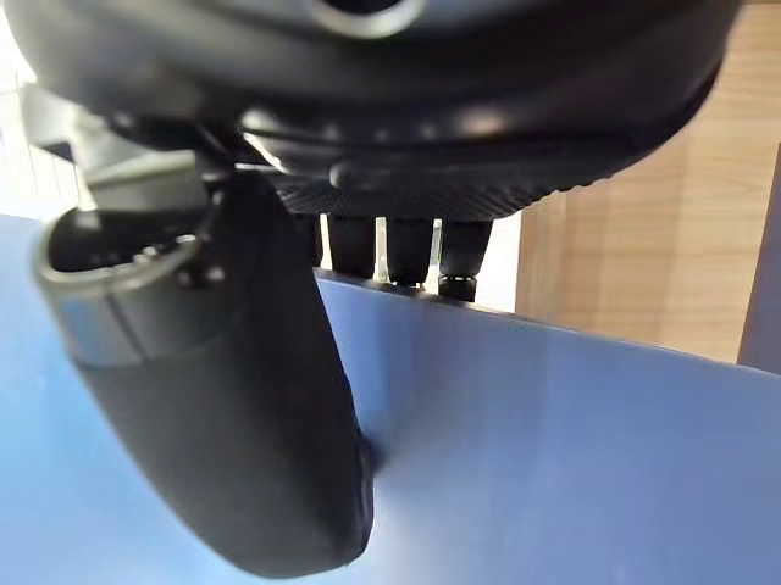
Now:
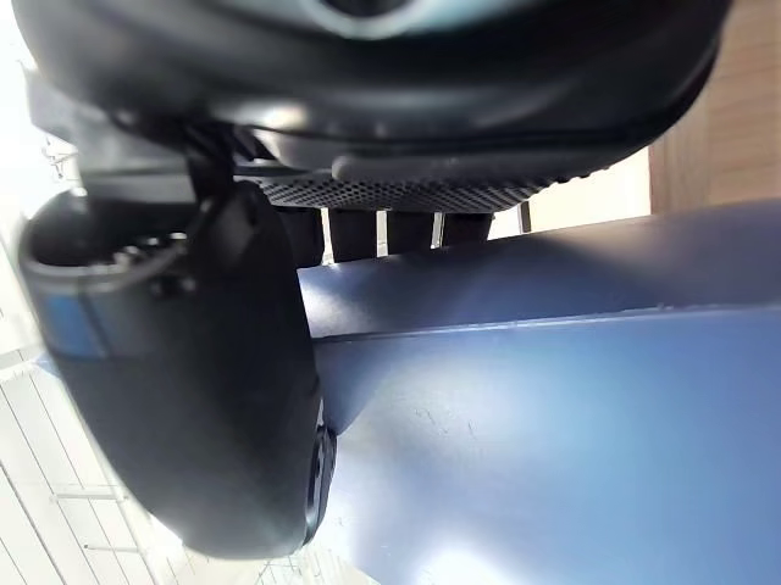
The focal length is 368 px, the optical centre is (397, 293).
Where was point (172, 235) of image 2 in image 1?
on the gripper
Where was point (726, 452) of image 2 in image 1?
[470, 530]
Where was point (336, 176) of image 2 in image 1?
on the gripper
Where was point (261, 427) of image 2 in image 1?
on the gripper
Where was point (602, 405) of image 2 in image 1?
[400, 494]
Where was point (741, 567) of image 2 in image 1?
out of view
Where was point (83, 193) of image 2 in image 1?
on the gripper
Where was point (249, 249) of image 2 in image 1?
on the gripper
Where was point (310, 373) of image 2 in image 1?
on the gripper
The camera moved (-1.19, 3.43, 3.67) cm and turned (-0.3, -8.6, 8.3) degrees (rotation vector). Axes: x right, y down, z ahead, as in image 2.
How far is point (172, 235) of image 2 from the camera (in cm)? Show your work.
Same point in image 1: it moves with the camera, so can't triangulate
Depth ≈ 4.6 cm
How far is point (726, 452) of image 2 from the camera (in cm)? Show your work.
Same point in image 1: (470, 530)
Lens distortion: small
Corrected for the turn = (470, 530) rotated by (0.3, 8.6, -8.3) degrees = (565, 521)
Disparity in x = 565 - 726 = -161 px
Pixels from centre = 565 - 397 = 168 px
Depth = (focal length × move right - pixels from centre × move ahead) / disparity = (368 × (-1.19) - 168 × 3.67) / (-161) = (-437.92 - 616.56) / (-161) = -1054.48 / (-161) = 6.5 cm
